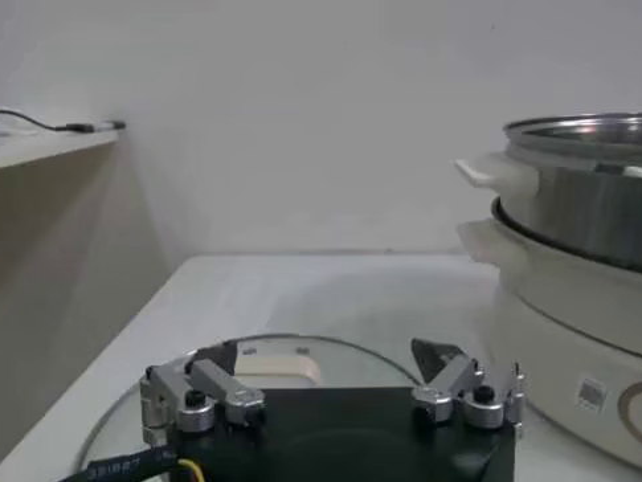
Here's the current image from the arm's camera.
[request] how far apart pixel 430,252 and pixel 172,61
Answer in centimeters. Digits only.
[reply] 48.3
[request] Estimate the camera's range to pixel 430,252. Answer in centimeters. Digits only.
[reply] 69.0
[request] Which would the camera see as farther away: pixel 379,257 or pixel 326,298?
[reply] pixel 379,257
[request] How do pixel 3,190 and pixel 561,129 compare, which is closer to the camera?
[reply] pixel 561,129
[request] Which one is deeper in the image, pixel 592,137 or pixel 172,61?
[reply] pixel 172,61
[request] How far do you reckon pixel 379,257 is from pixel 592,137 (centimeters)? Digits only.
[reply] 32.3
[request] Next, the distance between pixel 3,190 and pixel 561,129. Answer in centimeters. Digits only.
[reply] 81.6
